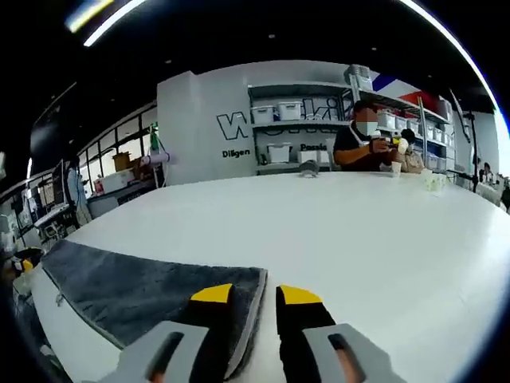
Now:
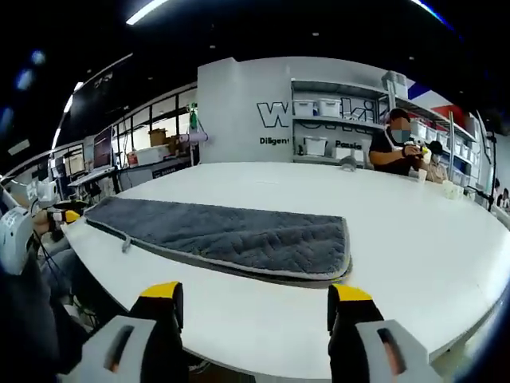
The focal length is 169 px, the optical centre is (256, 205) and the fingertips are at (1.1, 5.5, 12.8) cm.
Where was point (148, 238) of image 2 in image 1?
[71, 294]
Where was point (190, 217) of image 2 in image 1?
[103, 270]
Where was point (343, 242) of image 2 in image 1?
[248, 310]
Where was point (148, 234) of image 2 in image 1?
[70, 290]
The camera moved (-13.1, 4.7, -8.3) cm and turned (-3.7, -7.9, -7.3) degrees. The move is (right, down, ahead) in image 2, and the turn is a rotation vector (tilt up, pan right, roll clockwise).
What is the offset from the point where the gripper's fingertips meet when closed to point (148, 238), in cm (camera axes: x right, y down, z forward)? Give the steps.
Match in image 1: (71, 294)
Lens distortion: too large to triangulate
Depth ≈ 25.6 cm
Right of the camera ≈ -19.5 cm
Down from the camera ≈ 6.0 cm
From the fingertips = (right, down, depth) − fingertips = (-19.5, 6.0, 25.6) − (1.1, 5.5, 12.8) = (-20.6, 0.5, 12.8) cm
Between the fingers? no
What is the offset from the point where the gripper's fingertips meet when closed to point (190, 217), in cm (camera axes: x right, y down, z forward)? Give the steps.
Match in image 1: (103, 270)
Lens distortion: too large to triangulate
Depth ≈ 32.6 cm
Right of the camera ≈ -13.6 cm
Down from the camera ≈ 2.4 cm
From the fingertips = (right, down, depth) − fingertips = (-13.6, 2.4, 32.6) − (1.1, 5.5, 12.8) = (-14.7, -3.1, 19.8) cm
Between the fingers? no
